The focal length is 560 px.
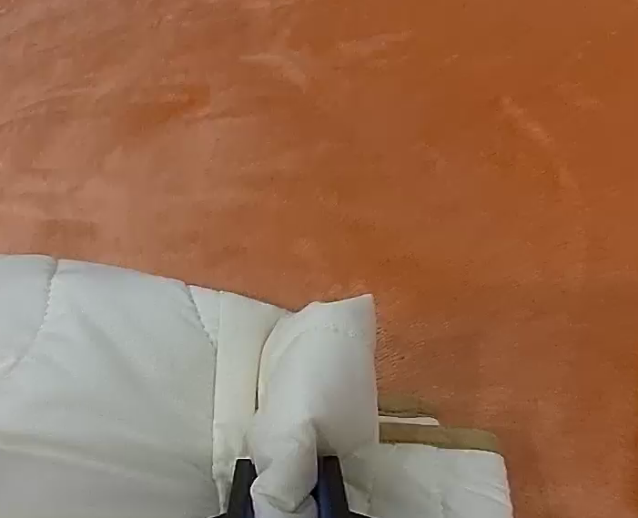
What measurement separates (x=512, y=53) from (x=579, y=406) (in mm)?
183

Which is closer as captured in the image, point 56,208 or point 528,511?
point 528,511

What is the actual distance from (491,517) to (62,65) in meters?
0.454

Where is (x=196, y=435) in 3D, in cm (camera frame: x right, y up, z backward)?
(-2.7, -3.9, -11.9)

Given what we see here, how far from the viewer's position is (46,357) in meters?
0.130

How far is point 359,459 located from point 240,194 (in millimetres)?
149

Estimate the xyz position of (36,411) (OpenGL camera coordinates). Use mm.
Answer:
(-68, -35, -119)

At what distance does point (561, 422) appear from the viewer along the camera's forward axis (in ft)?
0.470

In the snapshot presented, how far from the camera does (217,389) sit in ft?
0.415

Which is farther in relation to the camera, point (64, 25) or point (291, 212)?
point (64, 25)

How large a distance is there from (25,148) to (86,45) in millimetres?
138

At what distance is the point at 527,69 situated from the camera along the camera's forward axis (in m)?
0.245

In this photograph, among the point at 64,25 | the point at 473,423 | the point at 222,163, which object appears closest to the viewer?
the point at 473,423

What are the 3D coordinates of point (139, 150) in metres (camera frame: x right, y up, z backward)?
(-0.095, 0.060, -0.288)

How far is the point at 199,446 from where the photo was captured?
118mm

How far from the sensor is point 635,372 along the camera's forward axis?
0.145m

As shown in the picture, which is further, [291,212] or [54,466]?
[291,212]

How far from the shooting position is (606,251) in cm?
17.3

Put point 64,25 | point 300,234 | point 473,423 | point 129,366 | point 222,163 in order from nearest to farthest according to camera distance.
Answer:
point 129,366 → point 473,423 → point 300,234 → point 222,163 → point 64,25

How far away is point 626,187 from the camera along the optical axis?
187 mm

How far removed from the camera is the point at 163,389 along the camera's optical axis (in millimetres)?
126

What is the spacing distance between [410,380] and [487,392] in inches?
0.93

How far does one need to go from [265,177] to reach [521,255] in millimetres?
114
